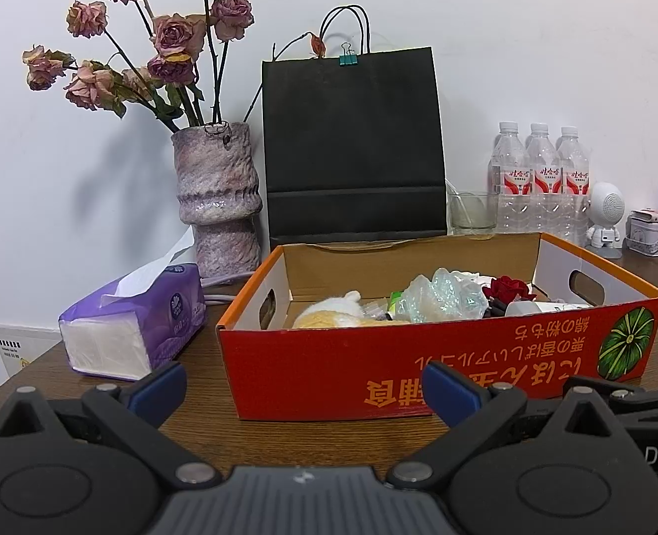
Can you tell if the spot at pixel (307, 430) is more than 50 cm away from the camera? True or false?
False.
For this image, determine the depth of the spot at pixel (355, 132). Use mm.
The camera is 501 mm from the spot at pixel (355, 132).
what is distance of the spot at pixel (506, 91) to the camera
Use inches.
The depth is 22.0 in.
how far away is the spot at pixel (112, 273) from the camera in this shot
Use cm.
71.8 cm, roughly.
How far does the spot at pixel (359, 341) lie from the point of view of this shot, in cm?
Looks like 21.0 cm.
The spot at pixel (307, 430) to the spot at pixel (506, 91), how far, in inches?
Straight line: 24.8 in.
